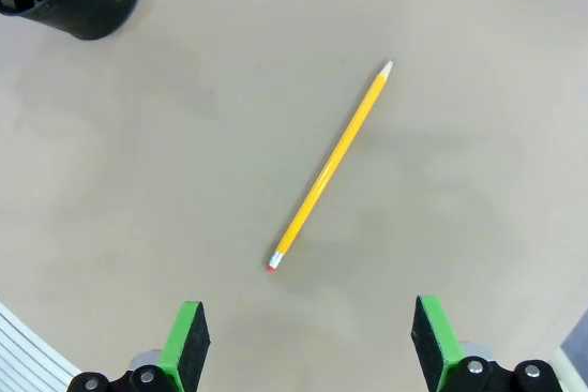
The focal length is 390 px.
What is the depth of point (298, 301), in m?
0.306
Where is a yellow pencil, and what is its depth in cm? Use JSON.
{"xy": [379, 84], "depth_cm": 26.9}
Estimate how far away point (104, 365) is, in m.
0.323
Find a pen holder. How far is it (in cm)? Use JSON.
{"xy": [93, 0], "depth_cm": 21.6}
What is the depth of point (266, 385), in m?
0.322
